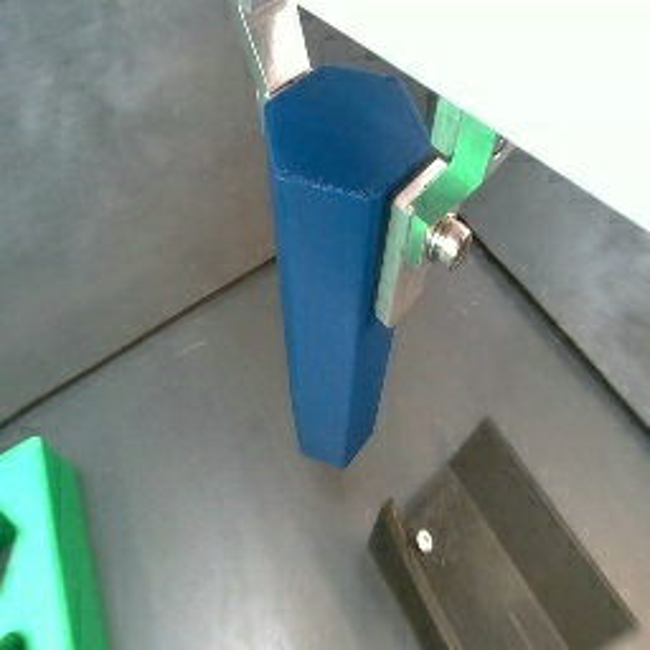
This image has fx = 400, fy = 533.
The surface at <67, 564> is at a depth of twenty-four centimetres.
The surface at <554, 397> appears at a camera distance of thirty-three centimetres.
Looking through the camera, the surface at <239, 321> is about thirty-six centimetres away.
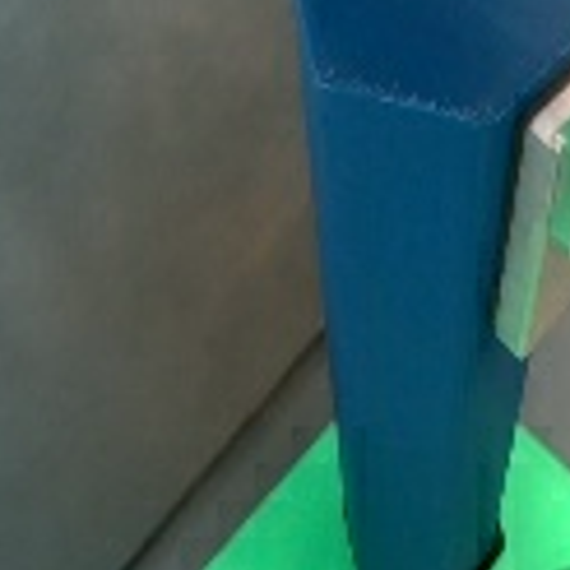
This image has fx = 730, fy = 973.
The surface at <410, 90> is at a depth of twelve centimetres.
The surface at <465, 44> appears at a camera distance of twelve centimetres.
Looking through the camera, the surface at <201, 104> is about thirty-one centimetres away.
